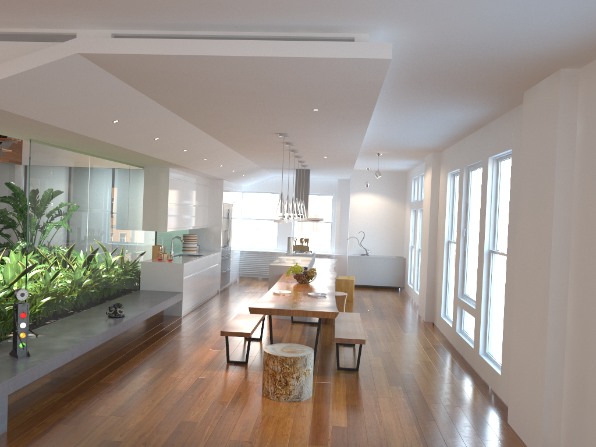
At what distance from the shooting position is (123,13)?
2.83 meters

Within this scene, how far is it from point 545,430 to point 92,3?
389 centimetres

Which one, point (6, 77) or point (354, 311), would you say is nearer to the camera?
point (6, 77)

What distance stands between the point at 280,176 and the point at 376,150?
4663mm

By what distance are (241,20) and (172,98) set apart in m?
1.42

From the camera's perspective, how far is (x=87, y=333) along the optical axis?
5.15 meters

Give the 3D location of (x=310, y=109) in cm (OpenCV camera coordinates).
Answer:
(10, -96, 431)

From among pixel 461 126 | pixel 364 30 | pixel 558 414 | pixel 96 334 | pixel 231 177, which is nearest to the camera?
pixel 364 30

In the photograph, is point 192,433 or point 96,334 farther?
point 96,334

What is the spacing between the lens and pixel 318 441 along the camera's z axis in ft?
12.3

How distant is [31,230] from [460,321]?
16.8 ft

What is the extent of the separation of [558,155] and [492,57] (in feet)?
2.69

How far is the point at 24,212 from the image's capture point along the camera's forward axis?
7.47 meters

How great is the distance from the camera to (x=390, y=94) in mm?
4450

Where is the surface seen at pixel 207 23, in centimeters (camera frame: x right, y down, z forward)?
(-51, -113, 293)

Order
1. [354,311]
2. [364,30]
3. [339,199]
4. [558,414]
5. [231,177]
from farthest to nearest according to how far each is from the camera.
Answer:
[339,199]
[231,177]
[354,311]
[558,414]
[364,30]

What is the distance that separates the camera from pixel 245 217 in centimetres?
1310

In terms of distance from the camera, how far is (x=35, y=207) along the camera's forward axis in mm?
5126

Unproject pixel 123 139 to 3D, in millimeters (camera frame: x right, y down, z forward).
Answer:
(-1733, -834, 5115)

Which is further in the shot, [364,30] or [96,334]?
[96,334]

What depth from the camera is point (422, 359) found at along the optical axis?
19.8 feet

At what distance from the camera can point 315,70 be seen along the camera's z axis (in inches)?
123

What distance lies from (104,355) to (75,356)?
1024 mm
